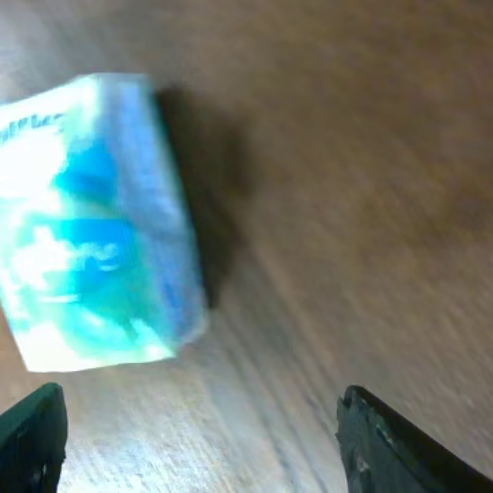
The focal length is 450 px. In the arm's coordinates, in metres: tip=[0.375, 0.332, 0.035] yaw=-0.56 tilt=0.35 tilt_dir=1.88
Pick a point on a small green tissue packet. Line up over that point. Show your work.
Small green tissue packet: at (63, 171)
Going straight down, the gripper lands at: (241, 330)
Error right in the picture ≈ -0.038 m
Error up in the picture ≈ 0.049 m
Picture right, in the arm's axes = (cos(yaw), sin(yaw)) = (cos(-0.56), sin(-0.56)) = (0.847, -0.531)
Picture up, in the arm's axes = (-sin(yaw), cos(yaw)) = (0.531, 0.847)
Move = error right × picture right + error up × picture up = -0.038 × (0.847, -0.531) + 0.049 × (0.531, 0.847) = (-0.006, 0.062) m
Goal = tip + move = (0.375, 0.332) + (-0.006, 0.062) = (0.369, 0.394) m
Distance to move = √((-0.006)² + 0.062²) = 0.062 m
Lined up before moving (within 0.02 m)? 0.062 ≥ 0.02, so no
